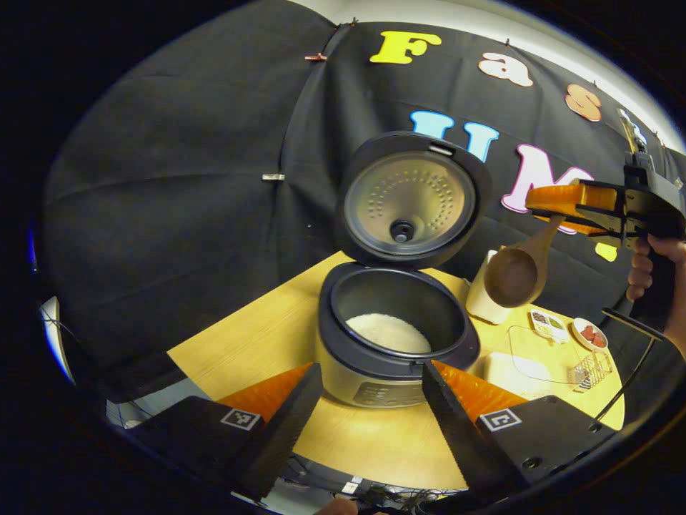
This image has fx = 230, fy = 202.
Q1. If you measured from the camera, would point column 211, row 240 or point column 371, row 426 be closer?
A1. Point column 371, row 426 is in front.

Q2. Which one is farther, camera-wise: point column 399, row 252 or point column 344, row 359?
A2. Point column 399, row 252 lies farther out.

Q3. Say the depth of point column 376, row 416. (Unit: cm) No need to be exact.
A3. That's 26 centimetres.

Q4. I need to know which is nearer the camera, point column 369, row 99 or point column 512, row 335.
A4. Point column 512, row 335 is closer to the camera.

